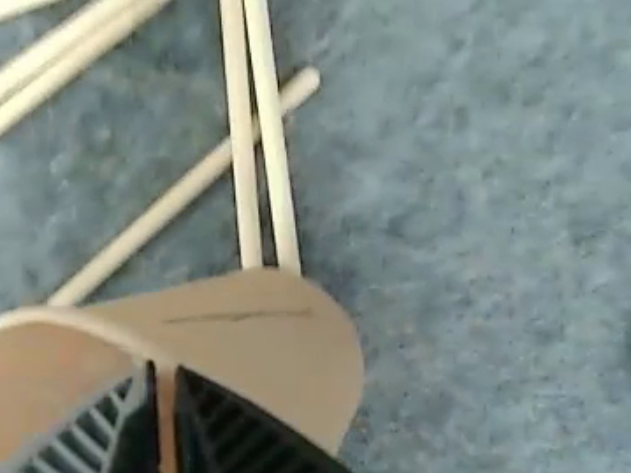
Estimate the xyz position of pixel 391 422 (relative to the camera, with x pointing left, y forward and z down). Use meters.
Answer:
(-0.021, 0.222, 0.052)

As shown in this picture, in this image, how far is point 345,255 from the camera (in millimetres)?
209

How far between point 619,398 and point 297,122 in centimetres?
11.5

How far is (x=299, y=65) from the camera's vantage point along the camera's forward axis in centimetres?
19.7

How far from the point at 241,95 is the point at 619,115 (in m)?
0.09

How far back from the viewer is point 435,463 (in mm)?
226

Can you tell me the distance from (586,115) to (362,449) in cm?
10.5

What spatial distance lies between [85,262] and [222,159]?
0.04m

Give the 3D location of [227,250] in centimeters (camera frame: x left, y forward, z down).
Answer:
(2.3, 20.7, 0.4)

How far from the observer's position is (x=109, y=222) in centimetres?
20.2

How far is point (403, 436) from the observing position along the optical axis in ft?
0.73

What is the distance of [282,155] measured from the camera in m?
0.20

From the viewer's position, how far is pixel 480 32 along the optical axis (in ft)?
0.65

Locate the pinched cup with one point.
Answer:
[271,342]

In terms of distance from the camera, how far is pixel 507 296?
215 millimetres
